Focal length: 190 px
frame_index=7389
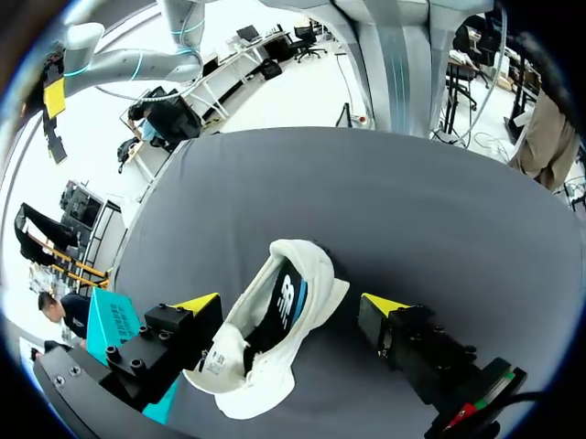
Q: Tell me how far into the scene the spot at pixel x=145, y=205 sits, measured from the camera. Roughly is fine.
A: It's 63cm away.
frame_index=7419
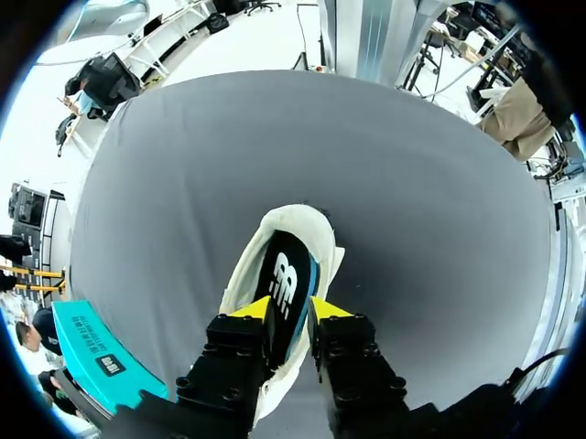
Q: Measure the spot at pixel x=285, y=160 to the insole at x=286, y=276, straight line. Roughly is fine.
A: Best guess: 17cm.
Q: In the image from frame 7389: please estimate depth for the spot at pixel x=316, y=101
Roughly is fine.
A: Its depth is about 184cm.
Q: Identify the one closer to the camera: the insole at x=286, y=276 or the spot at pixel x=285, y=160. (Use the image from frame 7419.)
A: It's the insole at x=286, y=276.
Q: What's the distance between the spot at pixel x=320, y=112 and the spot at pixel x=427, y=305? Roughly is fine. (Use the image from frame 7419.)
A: It's about 32cm.
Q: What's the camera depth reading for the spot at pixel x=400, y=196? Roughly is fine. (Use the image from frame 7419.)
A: Maybe 22cm.
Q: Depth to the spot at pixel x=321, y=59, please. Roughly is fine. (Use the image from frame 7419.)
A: It's about 77cm away.
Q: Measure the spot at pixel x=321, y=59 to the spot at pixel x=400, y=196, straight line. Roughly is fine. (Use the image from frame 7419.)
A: The distance is about 103cm.
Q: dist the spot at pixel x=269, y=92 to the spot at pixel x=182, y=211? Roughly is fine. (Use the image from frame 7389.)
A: 280cm
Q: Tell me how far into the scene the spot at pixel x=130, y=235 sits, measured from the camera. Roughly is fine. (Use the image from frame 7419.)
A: I'd estimate 27cm.
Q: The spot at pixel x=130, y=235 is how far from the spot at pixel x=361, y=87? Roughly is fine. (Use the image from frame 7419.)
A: 51cm
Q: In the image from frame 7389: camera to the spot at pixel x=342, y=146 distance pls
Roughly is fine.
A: Around 36cm.
